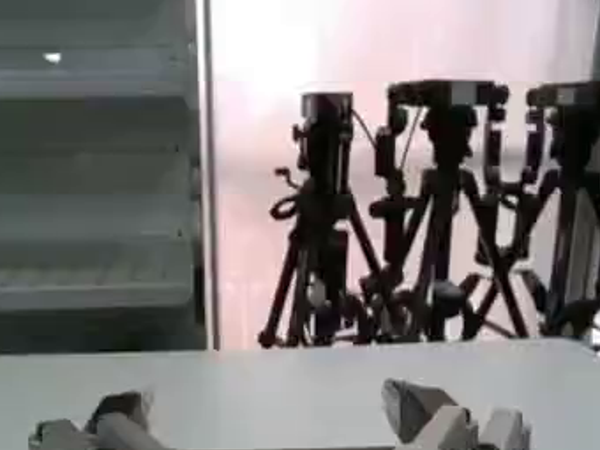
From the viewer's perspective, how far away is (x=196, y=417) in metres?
0.460

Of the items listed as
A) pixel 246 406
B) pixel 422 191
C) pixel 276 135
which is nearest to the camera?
pixel 246 406

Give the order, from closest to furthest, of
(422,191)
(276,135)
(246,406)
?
(246,406) → (422,191) → (276,135)

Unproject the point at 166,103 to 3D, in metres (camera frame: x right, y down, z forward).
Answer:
(-0.303, -0.272, 1.328)

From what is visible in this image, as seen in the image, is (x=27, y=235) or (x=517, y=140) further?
(x=517, y=140)

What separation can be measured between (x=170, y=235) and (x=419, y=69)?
790mm

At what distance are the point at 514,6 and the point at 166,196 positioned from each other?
1044mm

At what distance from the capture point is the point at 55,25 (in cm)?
130.3

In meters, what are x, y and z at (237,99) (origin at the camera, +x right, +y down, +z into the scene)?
(-0.159, -0.308, 1.477)

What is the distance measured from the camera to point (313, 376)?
0.539 meters

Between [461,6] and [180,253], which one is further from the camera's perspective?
[461,6]

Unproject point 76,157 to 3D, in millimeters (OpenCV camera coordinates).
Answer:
(-511, -152, 1319)

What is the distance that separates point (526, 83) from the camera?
1.672 metres

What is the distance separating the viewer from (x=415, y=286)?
3.995ft

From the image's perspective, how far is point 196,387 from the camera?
1.686 feet

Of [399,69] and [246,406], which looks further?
[399,69]

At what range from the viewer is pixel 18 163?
4.282ft

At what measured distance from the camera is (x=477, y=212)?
50.30 inches

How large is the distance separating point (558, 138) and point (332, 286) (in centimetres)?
59.0

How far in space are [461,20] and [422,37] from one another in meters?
0.114

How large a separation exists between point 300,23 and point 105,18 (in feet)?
1.566

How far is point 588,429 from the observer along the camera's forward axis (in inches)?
17.90

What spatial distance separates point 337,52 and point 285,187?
0.376m
